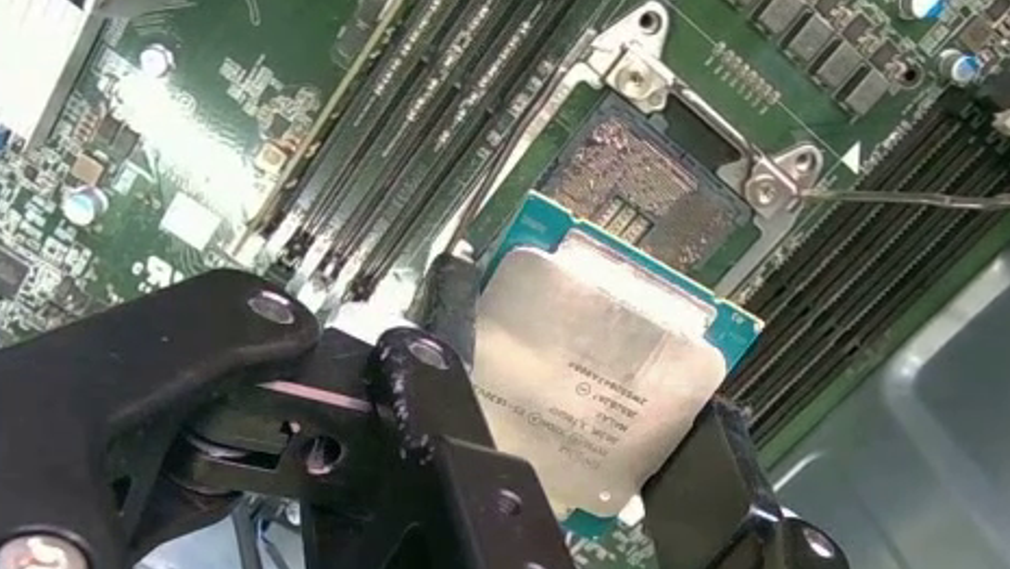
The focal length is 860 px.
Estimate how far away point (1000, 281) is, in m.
0.25
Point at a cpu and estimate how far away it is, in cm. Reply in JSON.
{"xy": [600, 352], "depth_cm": 13.9}
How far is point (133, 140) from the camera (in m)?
0.23
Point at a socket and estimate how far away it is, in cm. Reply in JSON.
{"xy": [665, 190], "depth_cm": 23.4}
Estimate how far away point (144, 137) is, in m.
0.23
